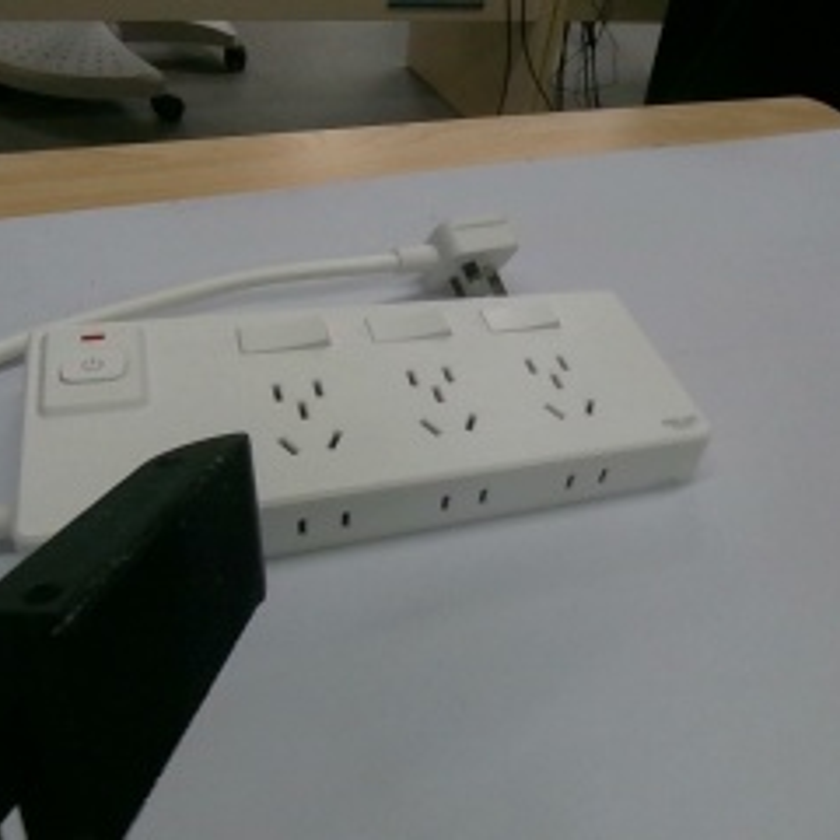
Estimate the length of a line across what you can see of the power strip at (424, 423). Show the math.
Actual size ≈ 21.2 cm
Edges: (23, 449), (694, 406)
Size in the image = √((694 − 23)² + (449 − 406)²) = 672 px
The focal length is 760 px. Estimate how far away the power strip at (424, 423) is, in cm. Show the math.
Distance from the camera = focal length × actual size / size in the image = 760 × 21.2 / 672 = 24.0 cm
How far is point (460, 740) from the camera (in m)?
0.199
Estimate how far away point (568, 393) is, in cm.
26.8
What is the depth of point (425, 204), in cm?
38.9
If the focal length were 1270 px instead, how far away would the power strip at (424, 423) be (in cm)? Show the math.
Distance from the camera = focal length × actual size / size in the image = 1270 × 21.2 / 672 = 40.1 cm
